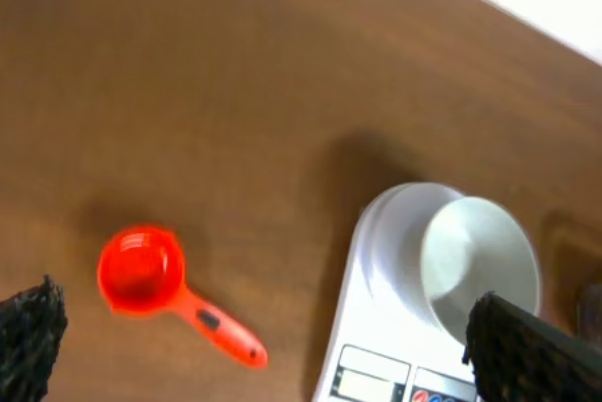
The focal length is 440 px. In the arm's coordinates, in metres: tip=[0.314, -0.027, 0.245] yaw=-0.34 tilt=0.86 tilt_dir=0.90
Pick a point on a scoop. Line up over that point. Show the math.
Scoop: pixel (141, 267)
Going straight down, the gripper lands at: (153, 315)
Offset right in the image ≈ -0.011 m
Offset up in the image ≈ 0.033 m
Image right, in the arm's axes = (cos(yaw), sin(yaw)) = (cos(-0.34), sin(-0.34)) = (0.943, -0.333)
Image up, in the arm's axes = (-sin(yaw), cos(yaw)) = (0.333, 0.943)
Move = offset right × image right + offset up × image up = -0.011 × (0.943, -0.333) + 0.033 × (0.333, 0.943) = (0.001, 0.035) m
Target = tip + move = (0.314, -0.027) + (0.001, 0.035) = (0.315, 0.008) m
Length of the move = √(0.001² + 0.035²) = 0.035 m
Lined up before moving (within 0.02 m)? 0.035 ≥ 0.02, so no
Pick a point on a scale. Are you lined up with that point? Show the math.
Scale: pixel (393, 362)
Going straight down, the gripper lands at: (153, 315)
Offset right in the image ≈ 0.199 m
Offset up in the image ≈ -0.036 m
Image right, in the arm's axes = (cos(yaw), sin(yaw)) = (cos(-0.34), sin(-0.34)) = (0.943, -0.333)
Image up, in the arm's axes = (-sin(yaw), cos(yaw)) = (0.333, 0.943)
Move = offset right × image right + offset up × image up = 0.199 × (0.943, -0.333) + (-0.036) × (0.333, 0.943) = (0.176, -0.100) m
Target = tip + move = (0.314, -0.027) + (0.176, -0.100) = (0.490, -0.127) m
Length of the move = √(0.176² + (-0.100)²) = 0.202 m
Lined up (within 0.02 m)? 0.202 ≥ 0.02, so no
